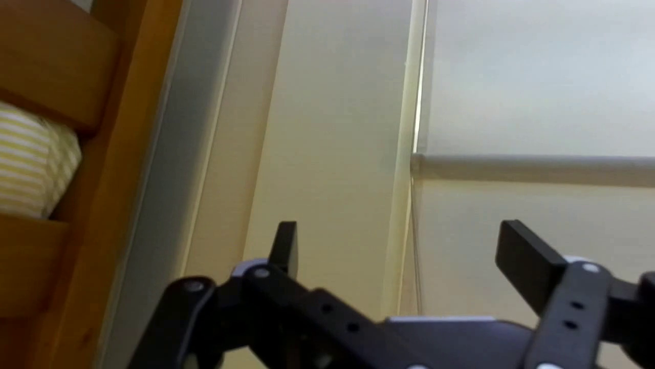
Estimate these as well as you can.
**which one is more distant point (637, 96) or point (458, 50)
Tell me briefly.**
Point (458, 50) sits farther back.

**how far between point (482, 164) and point (543, 171)
Tell me briefly.**
~4.5 centimetres

**From where this photo was taken, how far away is point (518, 26)? Tell me briefly.**
Somewhere near 33.9 centimetres.

**What's the distance from my viewpoint to point (543, 171)? Tell me briefly.**
Roughly 29.3 centimetres from the viewpoint.

**I'm wondering how far point (458, 50) is from point (518, 26). Tell me briefly.**
Around 5.4 centimetres, point to point.

**Where along the depth axis is point (481, 170), counting from the camera? Tell me briefly.**
The depth is 30.9 centimetres.

**Compute the norm of the vector from point (481, 170) to point (319, 221). Tell me briefly.**
About 14.9 centimetres.

